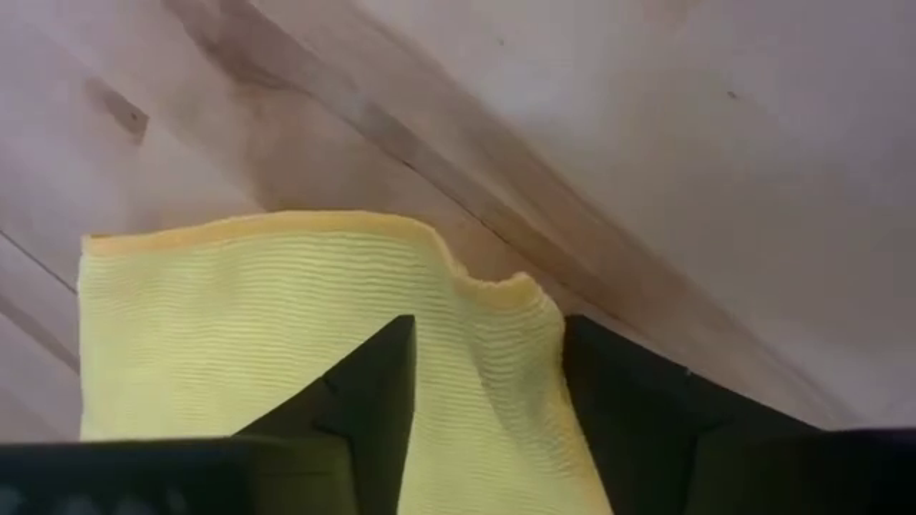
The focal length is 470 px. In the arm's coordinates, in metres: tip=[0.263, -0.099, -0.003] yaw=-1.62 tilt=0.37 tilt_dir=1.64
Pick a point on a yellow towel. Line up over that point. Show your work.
Yellow towel: at (231, 305)
Spot straight below the gripper: (499, 333)
Error right in the image ~ -0.075 m
Error up in the image ~ -0.005 m, ignoring height (the point only appears above the landing spot because of the viewpoint)
Image right, in the arm's axes = (cos(yaw), sin(yaw)) = (cos(-1.62), sin(-1.62)) = (-0.049, -0.999)
Image up, in the arm's axes = (-sin(yaw), cos(yaw)) = (0.999, -0.049)
Move = error right * image right + error up * image up = -0.075 * (-0.049, -0.999) + (-0.005) * (0.999, -0.049) = (-0.001, 0.075) m
Goal = tip + move = (0.263, -0.099) + (-0.001, 0.075) = (0.262, -0.024) m
Distance to move = sqrt((-0.001)**2 + 0.075**2) = 0.075 m
Already lined up (within 0.02 m)? 0.075 >= 0.02, so no
